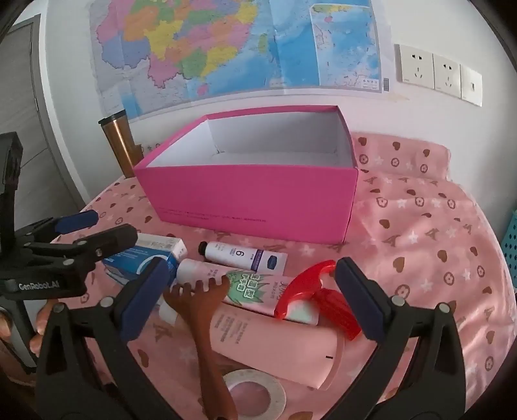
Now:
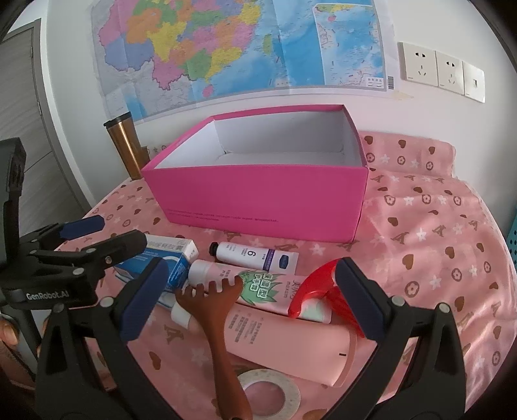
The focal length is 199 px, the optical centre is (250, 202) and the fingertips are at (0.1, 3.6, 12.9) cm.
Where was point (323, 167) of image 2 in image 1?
[314, 168]
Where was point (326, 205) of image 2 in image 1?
[319, 208]
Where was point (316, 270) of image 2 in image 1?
[304, 271]
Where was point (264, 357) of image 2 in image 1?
[250, 357]
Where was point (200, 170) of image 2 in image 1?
[192, 169]
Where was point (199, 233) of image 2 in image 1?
[189, 232]
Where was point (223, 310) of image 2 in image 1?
[210, 309]
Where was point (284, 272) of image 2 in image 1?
[272, 272]
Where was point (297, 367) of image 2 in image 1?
[283, 368]
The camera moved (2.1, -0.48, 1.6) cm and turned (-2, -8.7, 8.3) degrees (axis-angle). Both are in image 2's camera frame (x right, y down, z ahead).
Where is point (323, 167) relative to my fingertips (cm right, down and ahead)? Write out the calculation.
Match in image 1: (314, 168)
Lens distortion: too large to triangulate
Depth ~ 16.5 cm
Right of the camera ~ 6.4 cm
Down from the camera ~ -3.1 cm
From the fingertips = (right, down, depth) - fingertips = (6.4, -3.1, 16.5) - (0.1, 3.6, 12.9) = (6.3, -6.7, 3.6) cm
If I closed now, would that point be between the fingertips? no
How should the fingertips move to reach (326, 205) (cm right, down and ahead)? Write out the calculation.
Match in image 1: (319, 208)
Lens distortion: too large to triangulate
Depth ~ 19.0 cm
Right of the camera ~ 7.6 cm
Down from the camera ~ 0.3 cm
From the fingertips = (right, down, depth) - fingertips = (7.6, 0.3, 19.0) - (0.1, 3.6, 12.9) = (7.5, -3.3, 6.1) cm
If I closed now, would that point be between the fingertips? no
